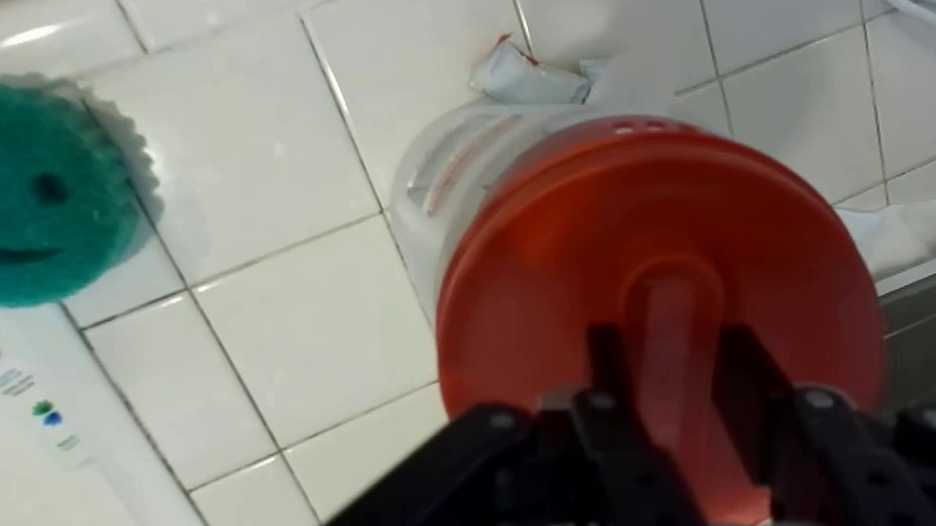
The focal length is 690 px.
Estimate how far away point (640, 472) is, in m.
0.099
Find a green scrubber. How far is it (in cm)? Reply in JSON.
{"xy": [40, 213], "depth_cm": 30.9}
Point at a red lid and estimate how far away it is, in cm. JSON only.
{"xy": [648, 229], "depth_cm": 16.5}
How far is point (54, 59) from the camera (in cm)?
32.5
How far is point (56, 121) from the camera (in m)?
0.301
